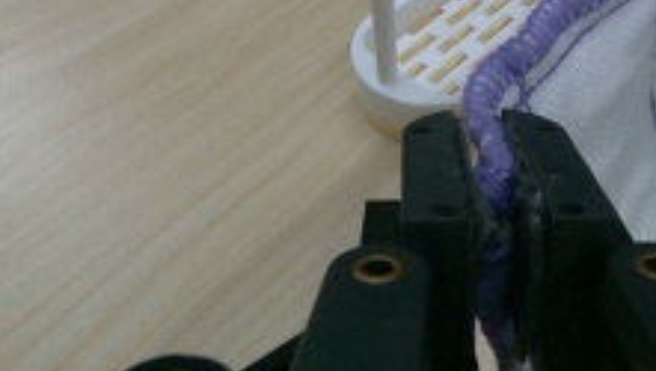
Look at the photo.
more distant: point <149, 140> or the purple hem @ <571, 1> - Point <149, 140>
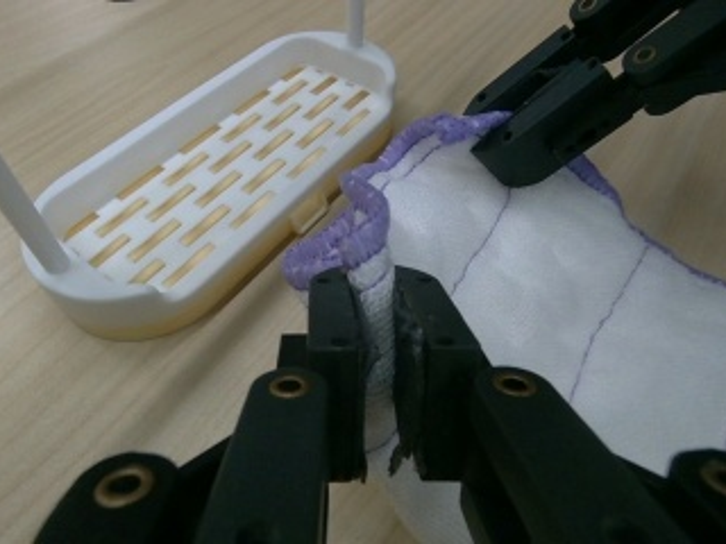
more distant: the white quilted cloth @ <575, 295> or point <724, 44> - The white quilted cloth @ <575, 295>
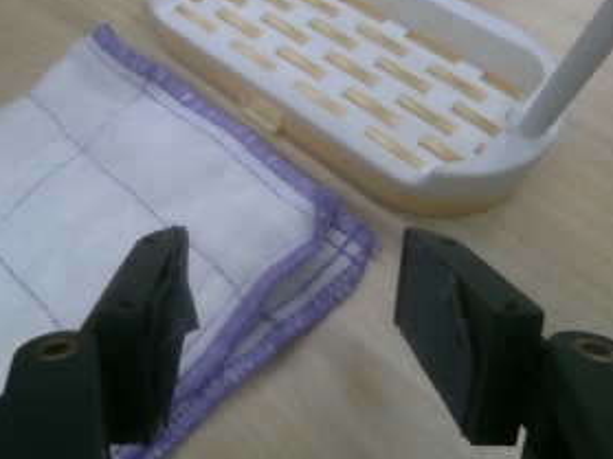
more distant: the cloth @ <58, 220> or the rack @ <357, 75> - The rack
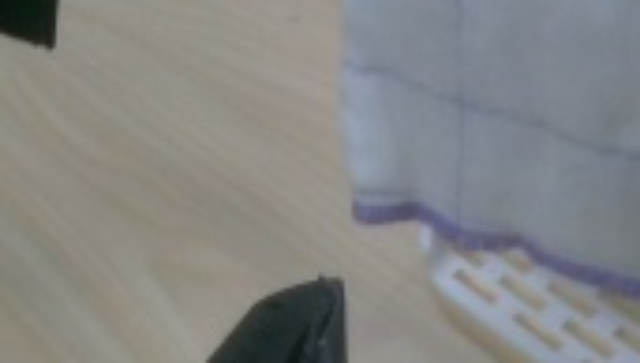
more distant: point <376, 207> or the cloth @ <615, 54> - Point <376, 207>
